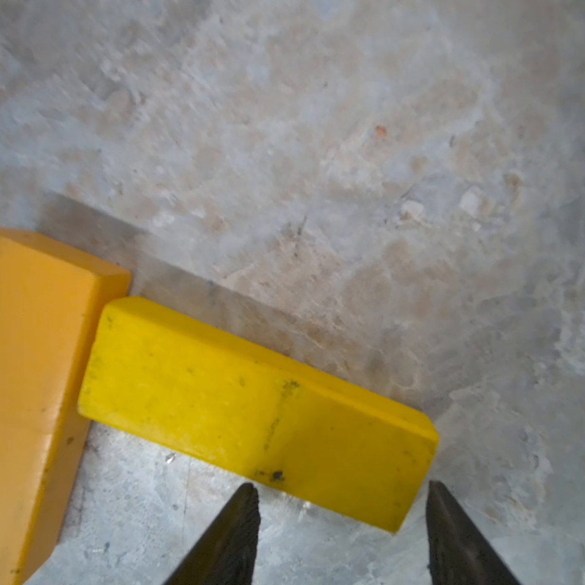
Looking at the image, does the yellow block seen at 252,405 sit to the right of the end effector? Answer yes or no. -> No
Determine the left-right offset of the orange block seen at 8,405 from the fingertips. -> About 8.7 cm to the left.
